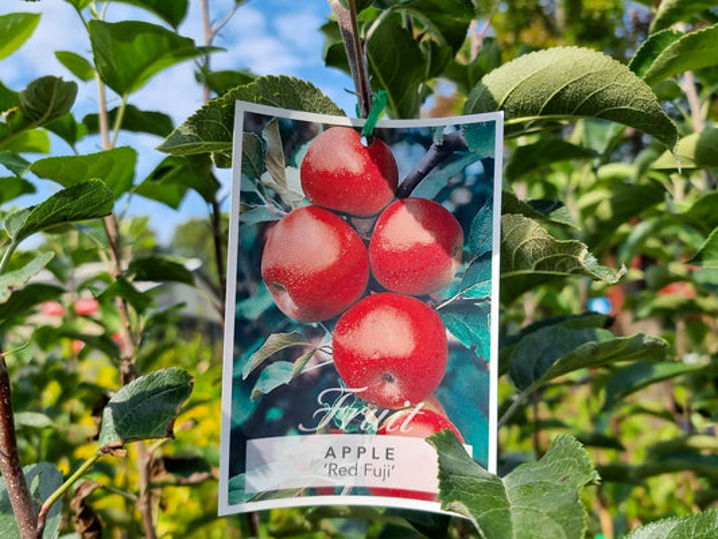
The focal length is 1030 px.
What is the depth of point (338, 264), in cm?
34.9
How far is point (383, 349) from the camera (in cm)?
34.5
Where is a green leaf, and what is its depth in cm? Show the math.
Location: (571, 93)
Endpoints: (480, 82), (671, 120)
Apparent size = √((671 − 480)² + (120 − 82)²) = 195 px
Physical size ≈ 6.7 cm
Depth = focal length × physical size / apparent size = 1030 × 6.7 / 195 = 35.4 cm
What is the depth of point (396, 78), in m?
0.419
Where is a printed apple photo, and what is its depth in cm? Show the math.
Location: (357, 309)
Endpoints: (333, 503), (381, 123)
Apparent size = √((381 − 333)² + (503 − 123)²) = 383 px
Physical size ≈ 12.9 cm
Depth = focal length × physical size / apparent size = 1030 × 12.9 / 383 = 34.7 cm
